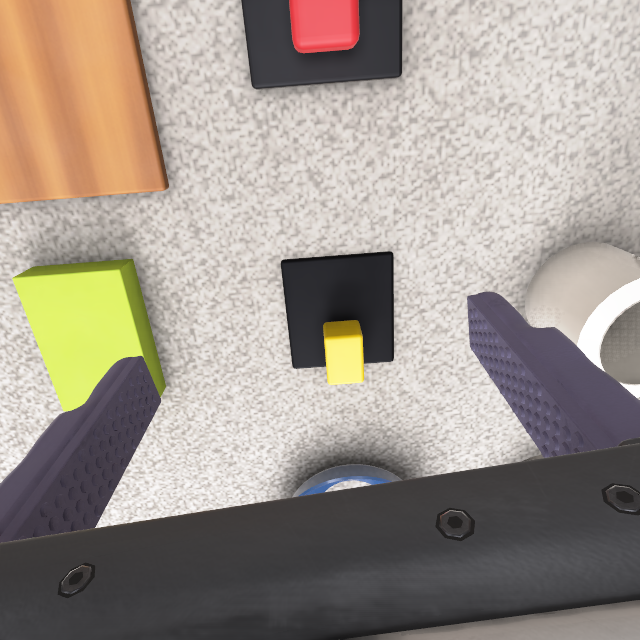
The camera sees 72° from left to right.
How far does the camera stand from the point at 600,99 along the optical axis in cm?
30.6

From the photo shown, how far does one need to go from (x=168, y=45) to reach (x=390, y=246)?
0.673 ft

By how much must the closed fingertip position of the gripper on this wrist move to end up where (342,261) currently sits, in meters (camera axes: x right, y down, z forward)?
(0.022, -0.057, 0.194)

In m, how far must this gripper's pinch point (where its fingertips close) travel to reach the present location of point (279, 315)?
0.219

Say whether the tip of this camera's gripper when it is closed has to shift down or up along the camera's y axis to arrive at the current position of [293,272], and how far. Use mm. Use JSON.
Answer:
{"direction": "up", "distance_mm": 48}

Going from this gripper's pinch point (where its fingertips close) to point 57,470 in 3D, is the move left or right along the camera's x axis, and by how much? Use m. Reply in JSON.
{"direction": "left", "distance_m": 0.057}

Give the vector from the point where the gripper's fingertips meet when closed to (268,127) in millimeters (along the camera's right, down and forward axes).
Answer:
(-31, -146, 156)

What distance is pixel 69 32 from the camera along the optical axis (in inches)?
10.80

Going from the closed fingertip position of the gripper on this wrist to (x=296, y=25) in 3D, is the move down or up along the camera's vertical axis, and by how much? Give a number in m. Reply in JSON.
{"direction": "up", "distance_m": 0.180}

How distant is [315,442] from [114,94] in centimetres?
32.7

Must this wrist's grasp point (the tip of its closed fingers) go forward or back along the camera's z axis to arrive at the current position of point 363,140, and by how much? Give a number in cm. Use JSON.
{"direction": "forward", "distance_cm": 16.1}

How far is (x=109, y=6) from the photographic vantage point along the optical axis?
269 mm

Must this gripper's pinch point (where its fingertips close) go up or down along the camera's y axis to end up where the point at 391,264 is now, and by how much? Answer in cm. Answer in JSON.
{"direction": "up", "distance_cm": 5.5}

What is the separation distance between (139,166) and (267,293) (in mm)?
131

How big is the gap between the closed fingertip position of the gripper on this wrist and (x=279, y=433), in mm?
287

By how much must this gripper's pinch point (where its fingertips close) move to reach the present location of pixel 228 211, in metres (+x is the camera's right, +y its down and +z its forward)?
(-0.064, -0.093, 0.180)

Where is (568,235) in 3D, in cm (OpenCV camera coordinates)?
(19.6, -6.6, 34.6)

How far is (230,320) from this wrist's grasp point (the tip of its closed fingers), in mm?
229

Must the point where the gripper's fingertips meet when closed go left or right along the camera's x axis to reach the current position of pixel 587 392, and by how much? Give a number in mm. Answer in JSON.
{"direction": "right", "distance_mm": 59}

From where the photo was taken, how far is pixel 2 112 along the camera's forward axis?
11.50 inches
